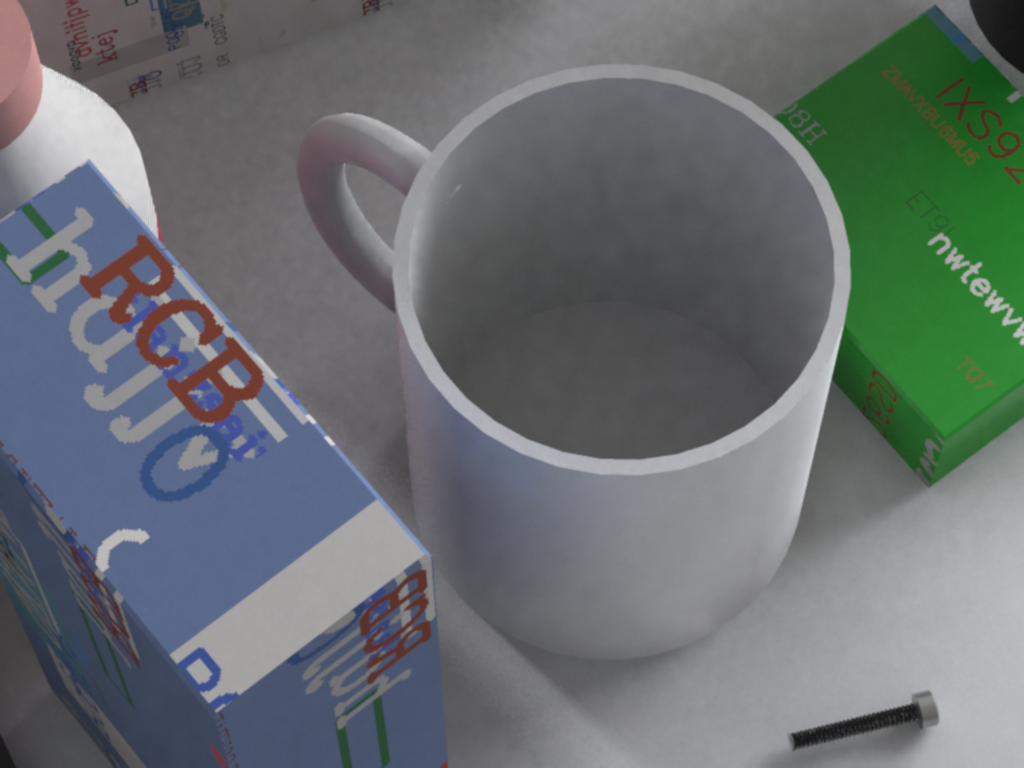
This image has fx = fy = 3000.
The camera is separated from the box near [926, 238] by 64.6 centimeters.
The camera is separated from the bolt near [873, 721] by 62.5 centimeters.
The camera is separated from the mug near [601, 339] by 66.2 centimeters.
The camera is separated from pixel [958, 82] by 66.2 centimeters.
